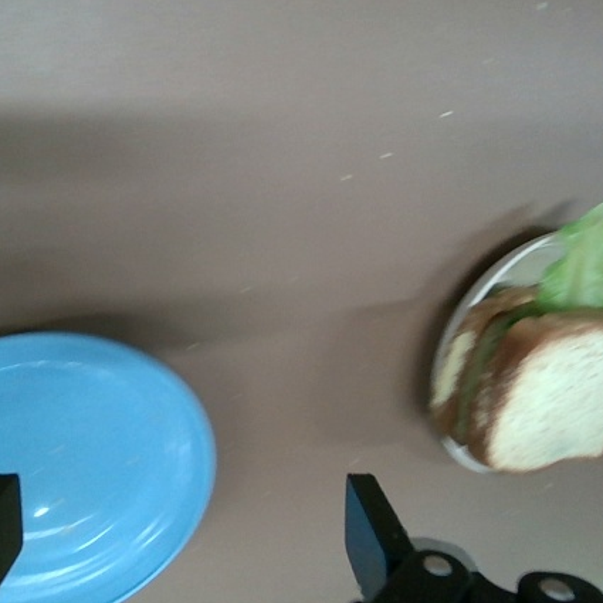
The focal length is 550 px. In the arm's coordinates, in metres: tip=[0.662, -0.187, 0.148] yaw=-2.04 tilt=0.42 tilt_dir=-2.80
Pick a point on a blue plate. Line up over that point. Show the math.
Blue plate: pixel (104, 433)
Where the gripper would land: (112, 291)
Gap right in the picture: about -0.014 m
Gap up in the picture: about -0.085 m
Picture right, in the arm's axes = (cos(yaw), sin(yaw)) = (cos(-2.04), sin(-2.04)) = (-0.452, -0.892)
Picture up, in the arm's axes = (-sin(yaw), cos(yaw)) = (0.892, -0.452)
Move = gap right * picture right + gap up * picture up = -0.014 * (-0.452, -0.892) + (-0.085) * (0.892, -0.452) = (-0.069, 0.051) m
New position = tip + move = (0.662, -0.187) + (-0.069, 0.051) = (0.593, -0.136) m
Length of the move = sqrt((-0.069)^2 + 0.051^2) = 0.086 m
Lined up already (within 0.02 m)? 0.086 >= 0.02, so no
